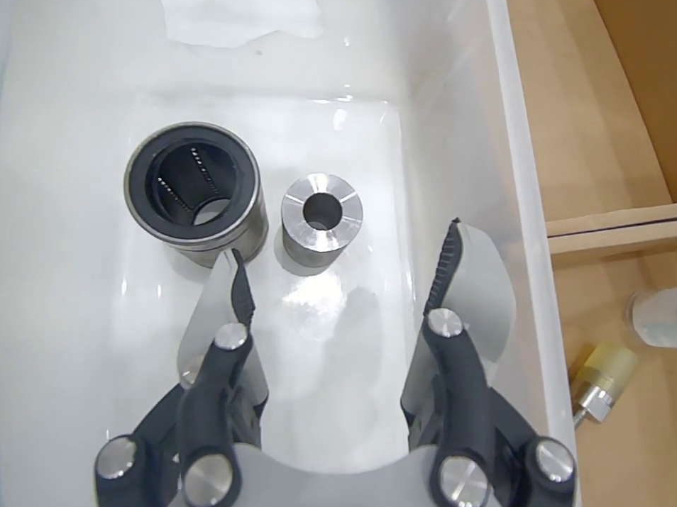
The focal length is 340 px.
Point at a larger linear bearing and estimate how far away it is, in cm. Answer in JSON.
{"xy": [192, 199], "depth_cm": 17.8}
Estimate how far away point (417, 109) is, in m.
0.212
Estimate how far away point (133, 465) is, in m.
0.065
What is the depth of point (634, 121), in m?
0.264
